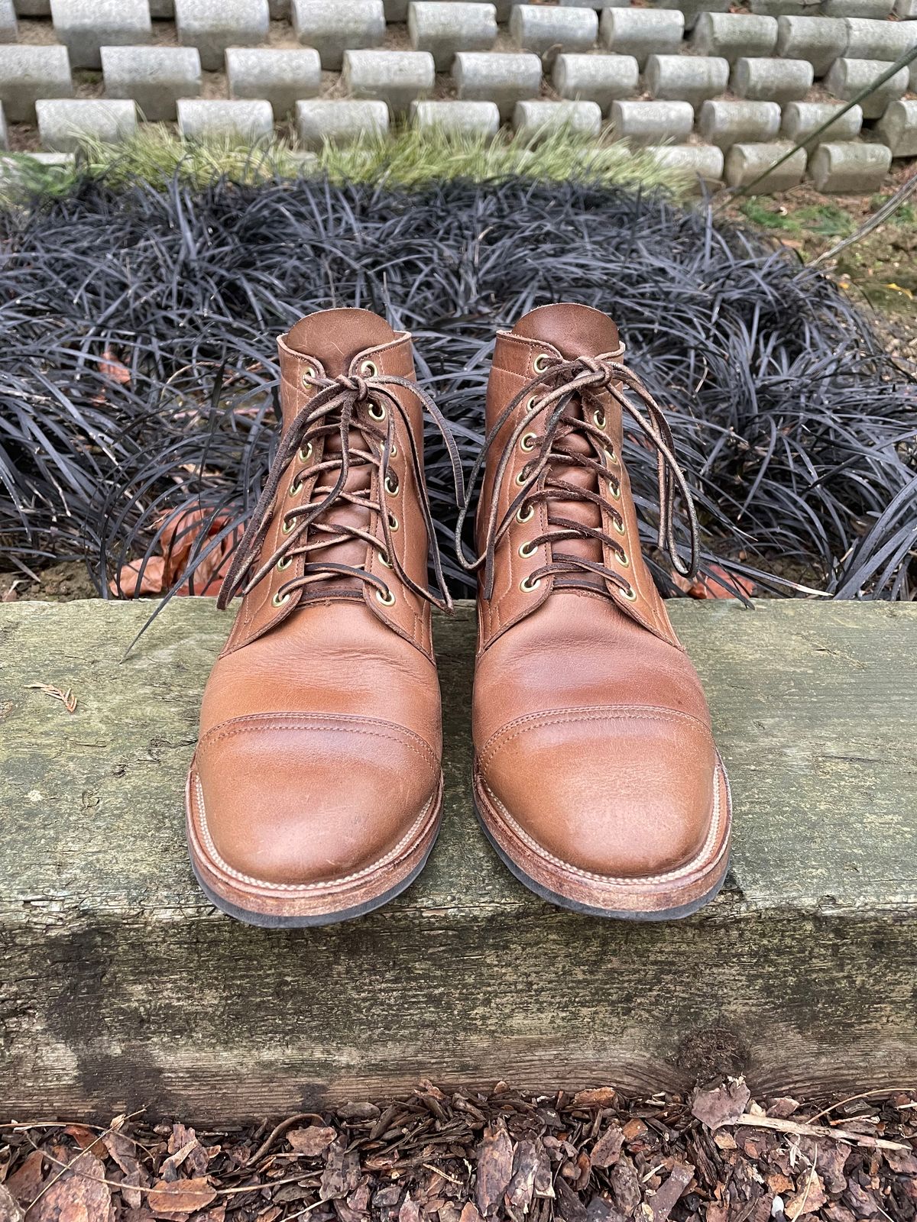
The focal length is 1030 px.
Estimate the camera's range to the brown waxed shoelace seen at (558, 489). Approx. 58.3 cm.
Which is farther out, the rubber sole seen at (614, 912) or the boot tongue seen at (338, 360)? The boot tongue.
the spot at (698, 985) further than 100 cm from cam
Reply YES or NO. NO.
